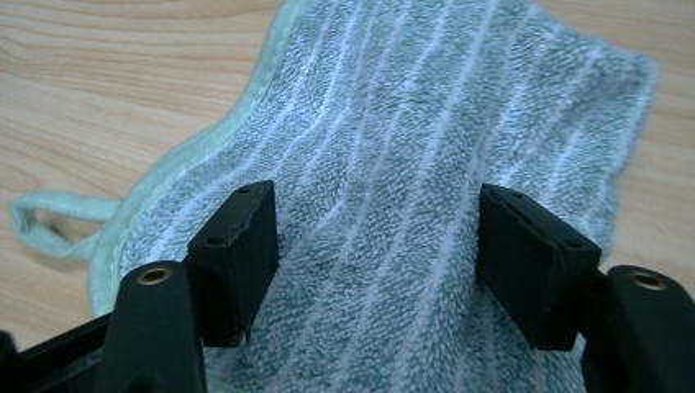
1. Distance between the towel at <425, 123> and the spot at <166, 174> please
roughly 8.7 cm
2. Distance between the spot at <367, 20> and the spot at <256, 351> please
roughly 13.3 cm
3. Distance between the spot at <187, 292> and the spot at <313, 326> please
roughly 3.6 cm
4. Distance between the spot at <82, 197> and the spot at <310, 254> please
roughly 9.6 cm
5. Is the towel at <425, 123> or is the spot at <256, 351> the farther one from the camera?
the towel at <425, 123>
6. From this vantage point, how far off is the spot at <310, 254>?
roughly 9.7 cm
